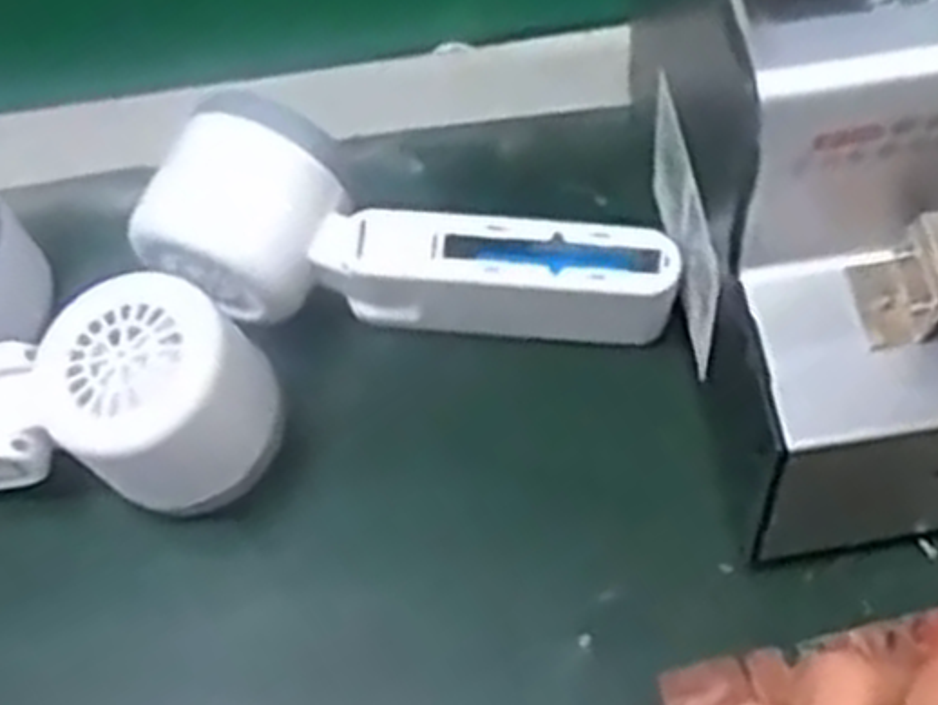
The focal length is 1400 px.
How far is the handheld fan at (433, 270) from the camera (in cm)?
43.4
